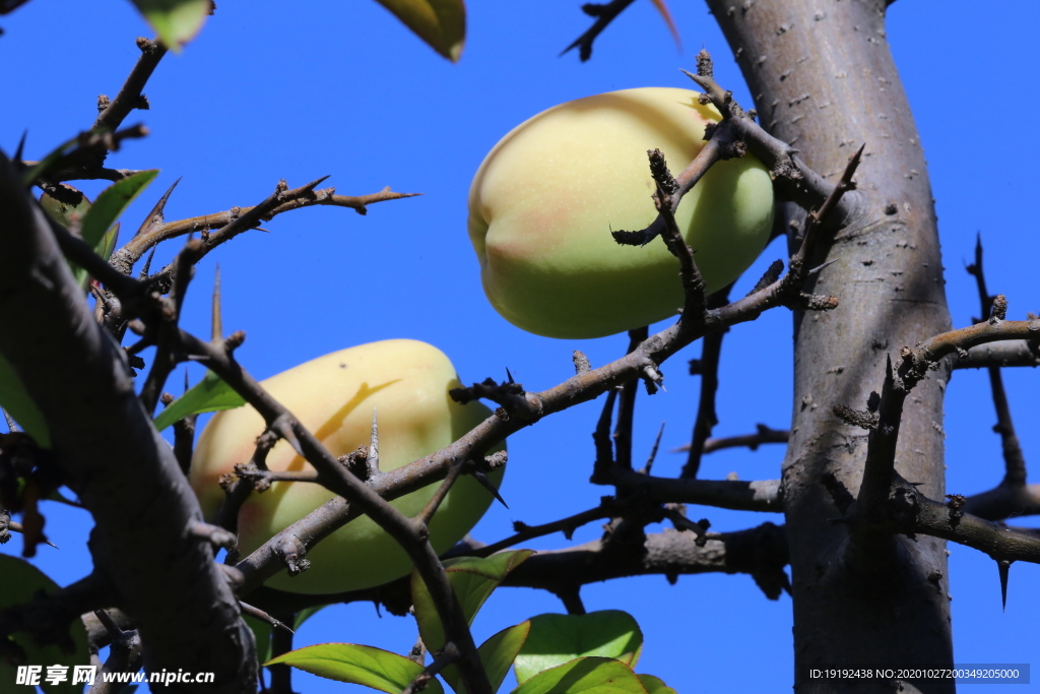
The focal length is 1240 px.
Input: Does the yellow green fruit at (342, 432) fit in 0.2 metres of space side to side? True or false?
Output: True.
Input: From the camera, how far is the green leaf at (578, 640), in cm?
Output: Approximately 40 centimetres.
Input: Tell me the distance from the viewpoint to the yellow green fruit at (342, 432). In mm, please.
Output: Approximately 390 millimetres.
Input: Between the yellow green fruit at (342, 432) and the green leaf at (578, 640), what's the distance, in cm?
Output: Approximately 10 centimetres.
